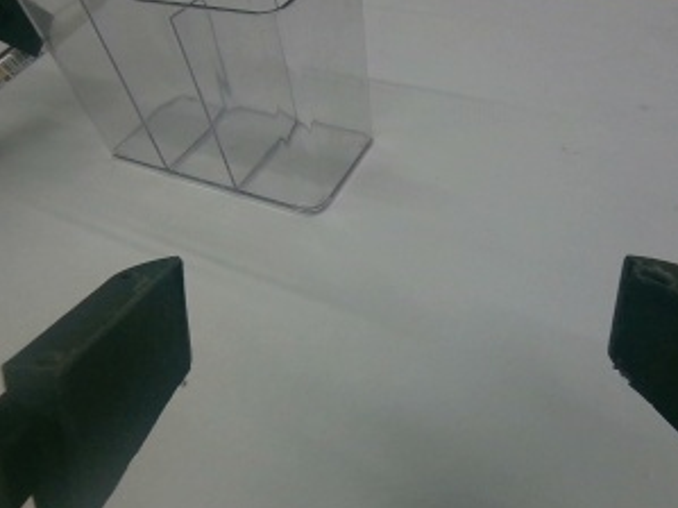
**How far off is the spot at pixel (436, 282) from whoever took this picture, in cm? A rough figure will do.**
About 18 centimeters.

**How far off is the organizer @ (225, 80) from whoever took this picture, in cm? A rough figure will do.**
About 17 centimeters.

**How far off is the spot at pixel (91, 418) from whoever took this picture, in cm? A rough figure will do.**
About 7 centimeters.

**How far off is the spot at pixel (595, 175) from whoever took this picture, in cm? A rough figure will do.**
About 21 centimeters.

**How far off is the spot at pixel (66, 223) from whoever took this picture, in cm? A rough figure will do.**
About 23 centimeters.

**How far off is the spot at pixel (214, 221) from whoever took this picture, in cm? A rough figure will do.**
About 22 centimeters.

